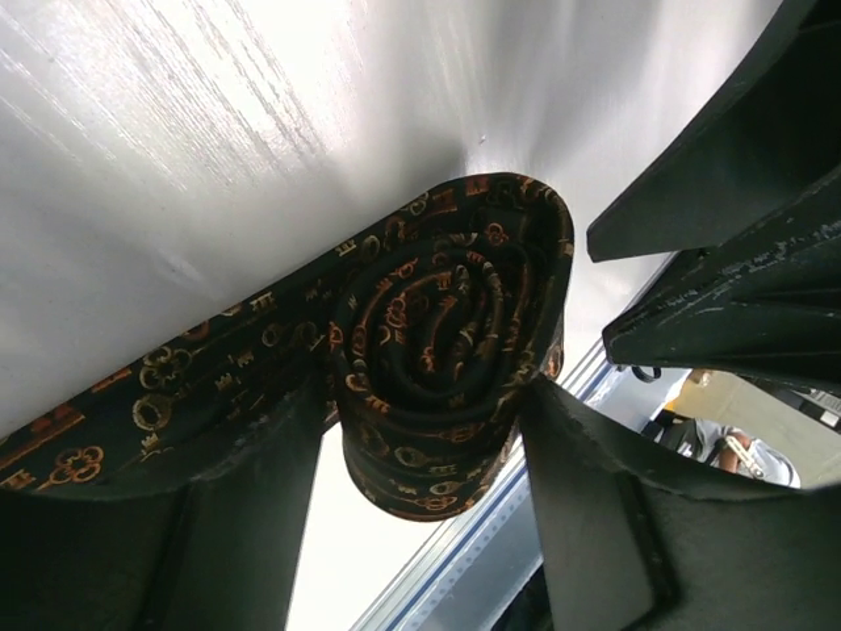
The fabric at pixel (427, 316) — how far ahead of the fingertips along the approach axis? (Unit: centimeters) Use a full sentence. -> The remaining forward travel before the fingers are even with the fabric at pixel (427, 316) is 0.8 cm.
